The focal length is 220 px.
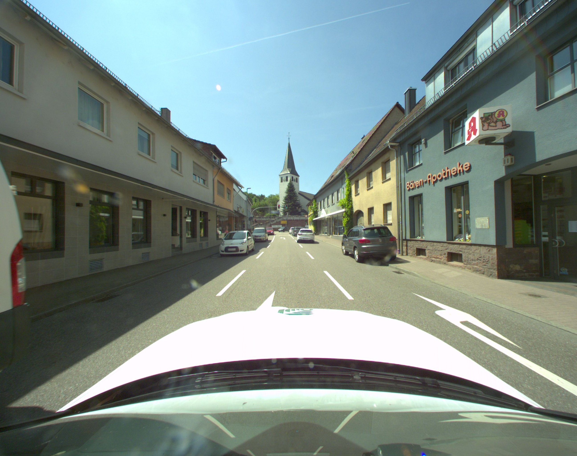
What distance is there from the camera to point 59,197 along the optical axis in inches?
91.3

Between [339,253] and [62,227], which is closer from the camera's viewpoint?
[62,227]

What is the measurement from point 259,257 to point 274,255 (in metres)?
0.80

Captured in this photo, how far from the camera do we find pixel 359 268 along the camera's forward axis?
8.47 m

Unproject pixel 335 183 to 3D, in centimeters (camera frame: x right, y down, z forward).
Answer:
(518, -512, 2586)

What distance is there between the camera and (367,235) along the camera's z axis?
9.62 m

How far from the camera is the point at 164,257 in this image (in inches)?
438

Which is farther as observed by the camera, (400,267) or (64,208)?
(400,267)

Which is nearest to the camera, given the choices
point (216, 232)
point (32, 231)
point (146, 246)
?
point (32, 231)

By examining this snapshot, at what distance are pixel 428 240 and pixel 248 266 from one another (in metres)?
7.83

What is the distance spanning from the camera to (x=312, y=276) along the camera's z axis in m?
6.75

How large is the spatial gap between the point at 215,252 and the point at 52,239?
12.3 meters

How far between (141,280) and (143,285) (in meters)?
0.54

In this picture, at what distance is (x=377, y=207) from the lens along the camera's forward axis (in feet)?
47.7

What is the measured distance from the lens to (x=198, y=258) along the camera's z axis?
11.4 meters

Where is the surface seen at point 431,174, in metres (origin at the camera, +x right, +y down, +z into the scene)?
(5.87, -2.20, 9.13)

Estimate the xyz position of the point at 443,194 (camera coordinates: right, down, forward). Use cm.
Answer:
(593, -126, 847)

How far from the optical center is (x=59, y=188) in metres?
2.32

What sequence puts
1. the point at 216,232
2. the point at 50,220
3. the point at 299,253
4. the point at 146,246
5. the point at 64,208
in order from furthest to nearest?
the point at 216,232 → the point at 299,253 → the point at 146,246 → the point at 64,208 → the point at 50,220

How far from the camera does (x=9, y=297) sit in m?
1.84

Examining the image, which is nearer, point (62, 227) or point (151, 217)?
point (62, 227)

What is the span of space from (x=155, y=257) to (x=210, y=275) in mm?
4932

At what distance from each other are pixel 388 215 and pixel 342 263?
603 centimetres
